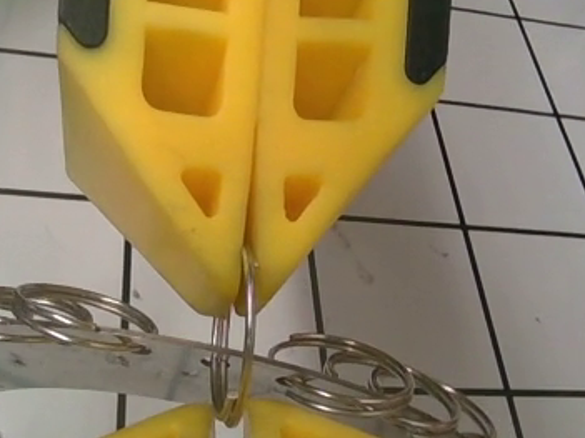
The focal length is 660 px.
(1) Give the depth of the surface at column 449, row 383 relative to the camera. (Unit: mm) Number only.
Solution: 351
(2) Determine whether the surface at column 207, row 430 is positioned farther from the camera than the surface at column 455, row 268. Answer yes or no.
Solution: No.
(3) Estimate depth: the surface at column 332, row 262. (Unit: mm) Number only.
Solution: 368
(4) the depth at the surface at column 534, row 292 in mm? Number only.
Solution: 400
